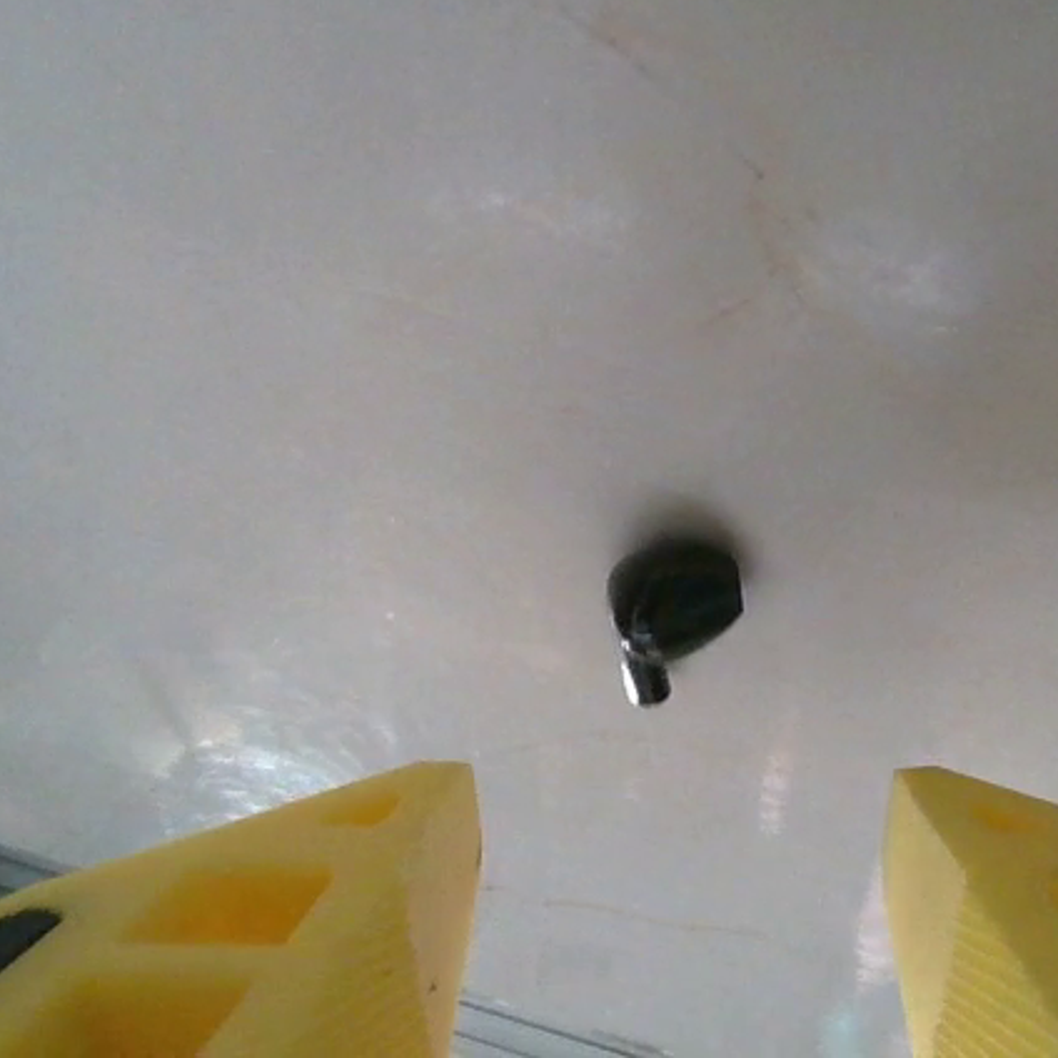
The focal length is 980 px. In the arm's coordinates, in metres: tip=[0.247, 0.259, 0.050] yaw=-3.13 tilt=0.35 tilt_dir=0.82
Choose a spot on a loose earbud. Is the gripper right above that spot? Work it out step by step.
Loose earbud: pixel (674, 605)
Where the gripper would land: (746, 576)
Error right in the picture ≈ -0.008 m
Error up in the picture ≈ -0.003 m
Picture right, in the arm's axes = (cos(yaw), sin(yaw)) = (cos(-3.13), sin(-3.13)) = (-1.000, -0.012)
Picture up, in the arm's axes = (-sin(yaw), cos(yaw)) = (0.012, -1.000)
Move = error right * picture right + error up * picture up = -0.008 * (-1.000, -0.012) + (-0.003) * (0.012, -1.000) = (0.008, 0.003) m
New position = tip + move = (0.247, 0.259) + (0.008, 0.003) = (0.255, 0.262) m
Length of the move = sqrt(0.008^2 + 0.003^2) = 0.009 m
Lined up (within 0.02 m)? 0.009 < 0.02, so yes
